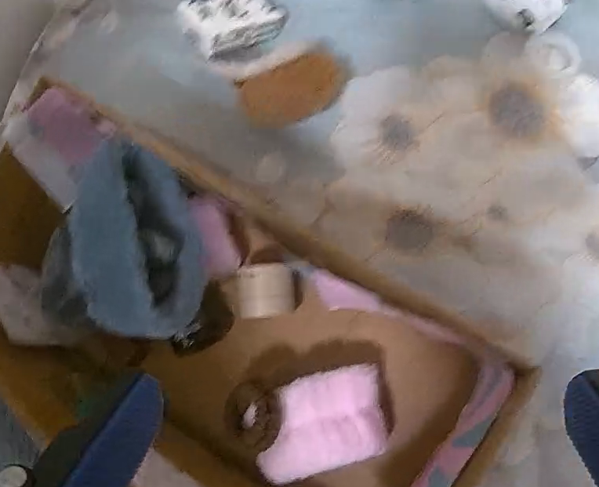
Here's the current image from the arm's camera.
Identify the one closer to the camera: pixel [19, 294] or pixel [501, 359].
pixel [501, 359]
